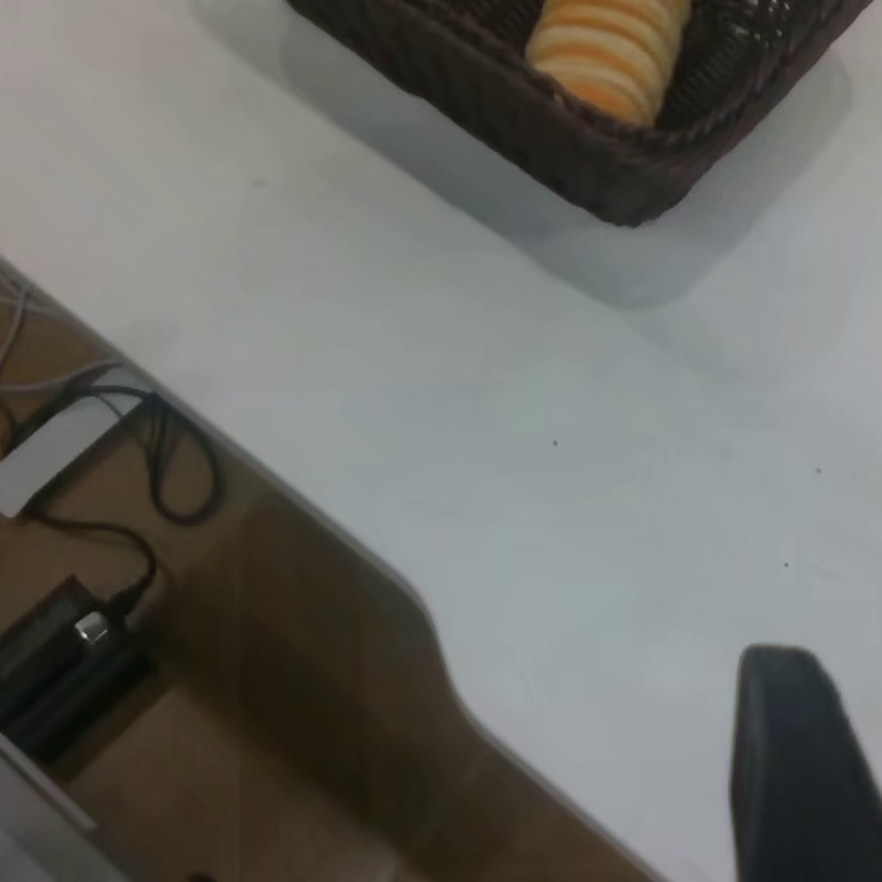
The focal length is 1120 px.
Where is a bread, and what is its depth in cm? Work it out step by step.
Pixel: (610, 37)
Edge pixels: (536, 24), (675, 64)
Size in the image = √((675 − 536)² + (64 − 24)²) = 145 px
Actual size ≈ 6.4 cm
Distance = focal length × actual size / size in the image = 1120 × 6.4 / 145 = 49.4 cm
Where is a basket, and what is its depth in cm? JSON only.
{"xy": [478, 69], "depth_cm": 43.5}
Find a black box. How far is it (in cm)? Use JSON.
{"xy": [41, 669], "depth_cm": 115.3}
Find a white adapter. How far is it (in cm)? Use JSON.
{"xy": [50, 454], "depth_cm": 133.7}
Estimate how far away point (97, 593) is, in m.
1.274
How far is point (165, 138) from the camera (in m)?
0.520
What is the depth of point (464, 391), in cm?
47.1
